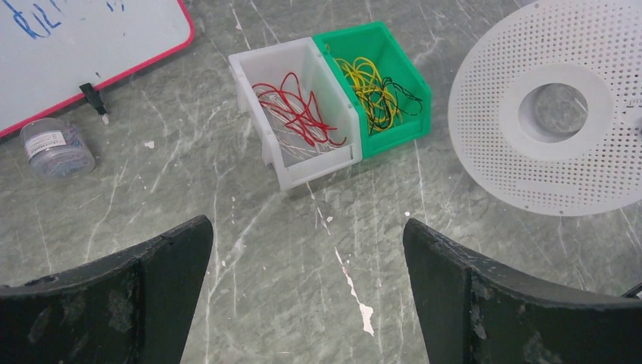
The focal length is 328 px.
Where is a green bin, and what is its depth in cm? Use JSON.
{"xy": [393, 137], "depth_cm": 46.1}
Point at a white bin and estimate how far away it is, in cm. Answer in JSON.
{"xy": [314, 170], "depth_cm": 42.1}
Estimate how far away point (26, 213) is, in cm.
37.7
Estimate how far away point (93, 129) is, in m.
0.43
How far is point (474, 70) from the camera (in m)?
0.33
